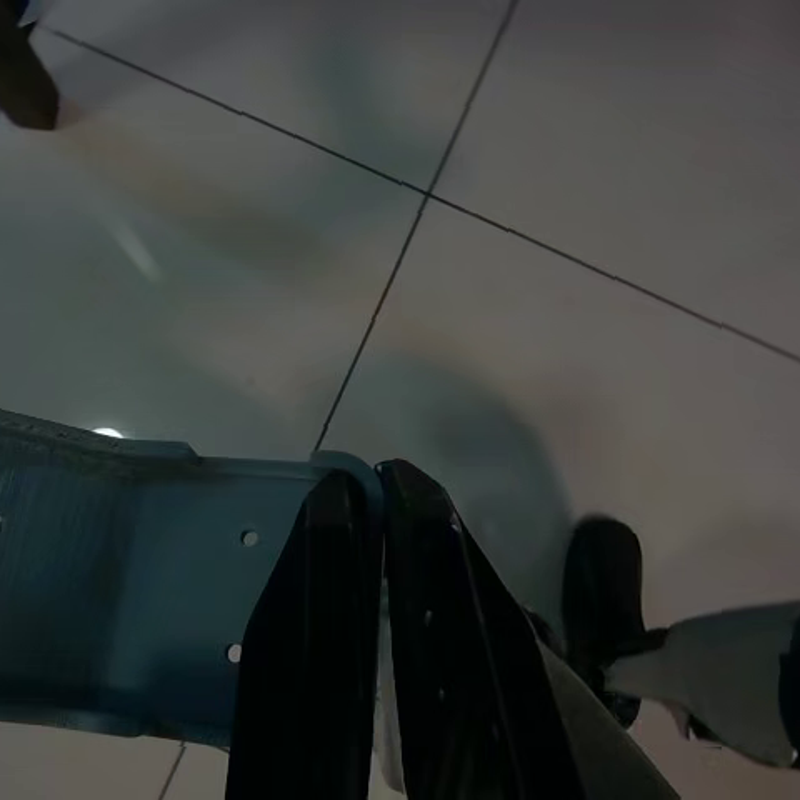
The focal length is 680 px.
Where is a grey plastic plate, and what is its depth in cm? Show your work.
Pixel: (79, 574)
Edge pixels: (92, 731), (134, 441)
Size in pixels = √((134 − 92)² + (731 − 441)²) = 293 px
Real size ≈ 5.1 cm
Depth = focal length × real size / size in pixels = 680 × 5.1 / 293 = 11.8 cm
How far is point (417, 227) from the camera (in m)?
0.695
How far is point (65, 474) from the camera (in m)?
0.129
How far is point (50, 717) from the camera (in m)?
0.114
